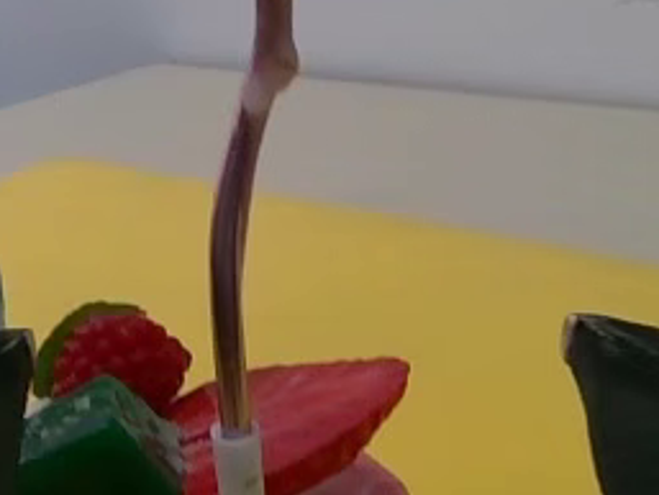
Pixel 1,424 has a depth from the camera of 9.5 cm.
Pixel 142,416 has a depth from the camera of 12.6 cm.
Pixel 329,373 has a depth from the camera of 13.9 cm.
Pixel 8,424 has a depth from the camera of 10.0 cm.
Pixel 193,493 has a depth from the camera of 12.4 cm.
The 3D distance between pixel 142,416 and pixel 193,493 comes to 1.2 cm.
